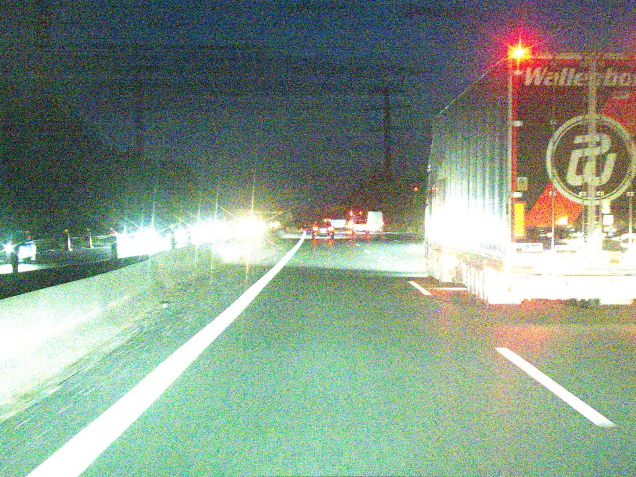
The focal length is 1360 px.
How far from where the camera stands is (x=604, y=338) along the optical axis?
18226 mm

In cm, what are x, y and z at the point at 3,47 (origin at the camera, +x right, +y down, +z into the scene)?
(-321, -194, 1395)

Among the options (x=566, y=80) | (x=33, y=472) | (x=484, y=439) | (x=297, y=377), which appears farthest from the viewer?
(x=566, y=80)

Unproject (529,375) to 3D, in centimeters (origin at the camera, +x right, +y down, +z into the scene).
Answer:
(214, 137, 1374)

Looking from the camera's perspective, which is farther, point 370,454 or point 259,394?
point 259,394

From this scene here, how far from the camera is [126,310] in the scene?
19.6 meters

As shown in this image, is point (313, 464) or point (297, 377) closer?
point (313, 464)

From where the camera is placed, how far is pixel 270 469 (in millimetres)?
8450

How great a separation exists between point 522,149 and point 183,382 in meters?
8.19

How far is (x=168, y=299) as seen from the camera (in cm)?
2530

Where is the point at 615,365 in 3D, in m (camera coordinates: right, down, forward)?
(3.25, 1.38, 14.79)

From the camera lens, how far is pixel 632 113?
1895 centimetres

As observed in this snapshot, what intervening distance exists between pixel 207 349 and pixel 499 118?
843 cm

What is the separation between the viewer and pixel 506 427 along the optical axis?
10.3 metres

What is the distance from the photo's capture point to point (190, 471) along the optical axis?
8329mm

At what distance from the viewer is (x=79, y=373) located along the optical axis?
45.0ft

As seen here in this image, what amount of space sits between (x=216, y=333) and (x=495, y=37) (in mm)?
5655

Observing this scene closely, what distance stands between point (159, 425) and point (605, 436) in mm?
3290

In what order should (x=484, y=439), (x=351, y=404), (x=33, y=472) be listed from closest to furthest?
(x=33, y=472) < (x=484, y=439) < (x=351, y=404)

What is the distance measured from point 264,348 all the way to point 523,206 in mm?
4893

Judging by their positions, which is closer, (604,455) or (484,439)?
(604,455)

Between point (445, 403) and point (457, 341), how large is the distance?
20.5 ft

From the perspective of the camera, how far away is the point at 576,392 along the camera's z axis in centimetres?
1242
